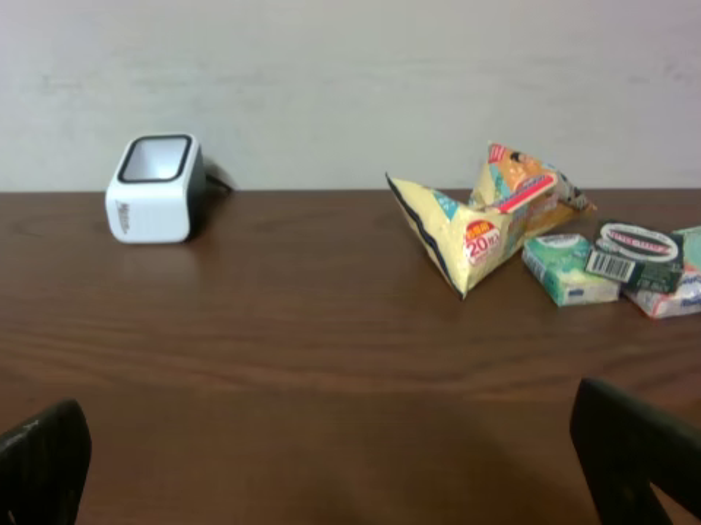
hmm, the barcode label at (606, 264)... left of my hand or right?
right
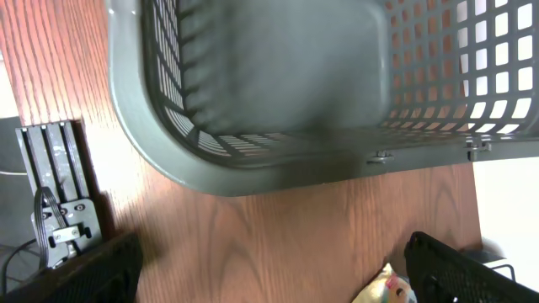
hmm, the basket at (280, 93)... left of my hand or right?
right
